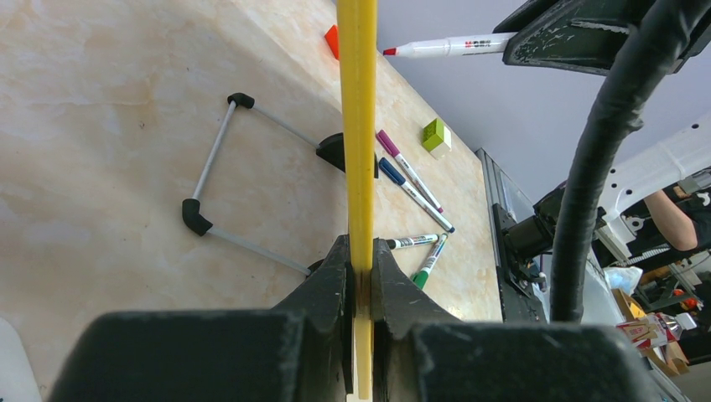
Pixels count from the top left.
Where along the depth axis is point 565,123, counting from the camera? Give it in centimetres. ~79.6 centimetres.
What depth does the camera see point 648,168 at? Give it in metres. ~0.487 metres.
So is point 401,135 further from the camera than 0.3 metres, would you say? Yes.
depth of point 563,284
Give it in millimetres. ~96 millimetres.
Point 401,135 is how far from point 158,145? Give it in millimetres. ~384 millimetres.
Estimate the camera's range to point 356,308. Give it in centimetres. ~11.2 centimetres.
